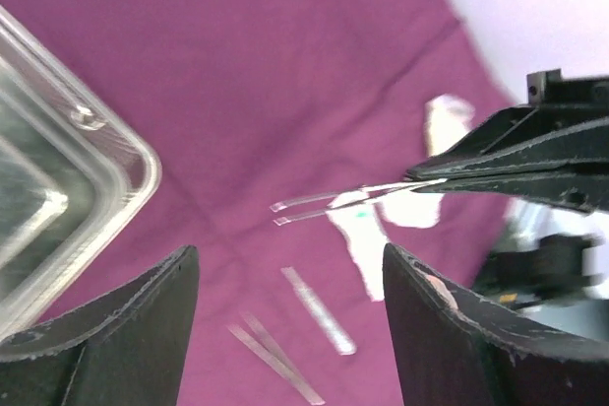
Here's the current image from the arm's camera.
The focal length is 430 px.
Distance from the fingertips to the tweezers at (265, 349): twelve inches.
